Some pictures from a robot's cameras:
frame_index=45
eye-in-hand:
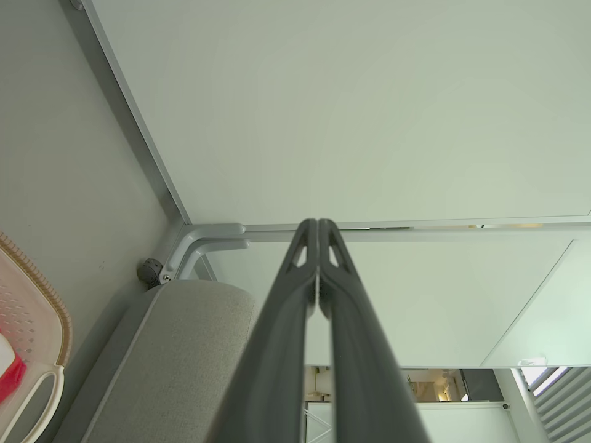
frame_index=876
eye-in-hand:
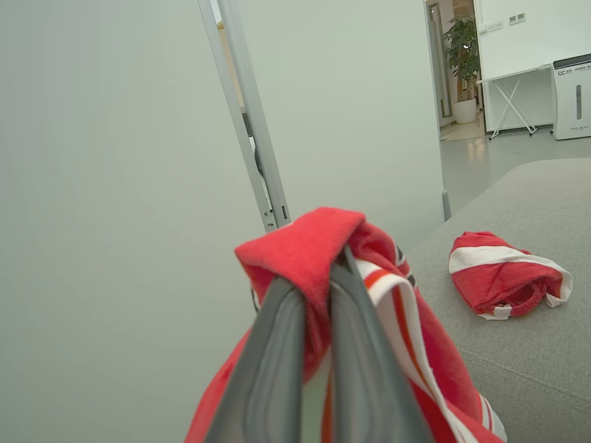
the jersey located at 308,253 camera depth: 8.0 centimeters
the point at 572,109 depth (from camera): 252.5 centimeters
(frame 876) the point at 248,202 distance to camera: 70.8 centimeters
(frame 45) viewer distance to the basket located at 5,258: 34.6 centimeters
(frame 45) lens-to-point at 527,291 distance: 99.9 centimeters
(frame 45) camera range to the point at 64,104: 57.2 centimeters
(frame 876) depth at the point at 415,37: 111.4 centimeters
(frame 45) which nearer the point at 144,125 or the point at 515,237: the point at 144,125
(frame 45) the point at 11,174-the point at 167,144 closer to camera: the point at 11,174
